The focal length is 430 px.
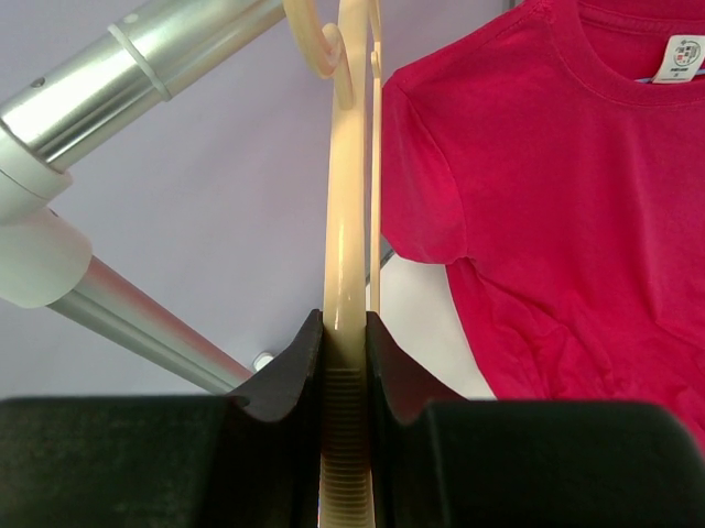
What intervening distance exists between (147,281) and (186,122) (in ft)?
0.484

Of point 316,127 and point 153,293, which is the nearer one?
point 153,293

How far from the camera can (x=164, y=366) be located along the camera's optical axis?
0.175 meters

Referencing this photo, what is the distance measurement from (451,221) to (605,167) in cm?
13.7

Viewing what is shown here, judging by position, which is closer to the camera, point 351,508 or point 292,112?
point 351,508

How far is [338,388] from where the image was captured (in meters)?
0.115

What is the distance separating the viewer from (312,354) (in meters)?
0.103

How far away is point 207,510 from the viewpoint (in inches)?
1.32

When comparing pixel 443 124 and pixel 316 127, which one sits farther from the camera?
pixel 316 127

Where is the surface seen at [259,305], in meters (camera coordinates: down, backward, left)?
(0.047, -0.539, 0.119)

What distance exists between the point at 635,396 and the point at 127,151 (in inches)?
22.08

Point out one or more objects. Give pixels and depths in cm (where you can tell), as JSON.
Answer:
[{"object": "metal rail", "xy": [143, 56], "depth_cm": 10.1}, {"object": "bare cream hanger", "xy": [348, 220]}]

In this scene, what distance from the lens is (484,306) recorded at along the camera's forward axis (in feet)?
1.640

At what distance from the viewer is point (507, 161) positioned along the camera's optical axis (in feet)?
1.214

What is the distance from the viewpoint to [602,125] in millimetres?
332

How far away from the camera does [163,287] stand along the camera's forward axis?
409 millimetres

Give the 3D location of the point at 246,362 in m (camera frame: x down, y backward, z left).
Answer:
(0.129, -0.587, 0.148)

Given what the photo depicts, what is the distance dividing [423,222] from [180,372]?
0.290 m
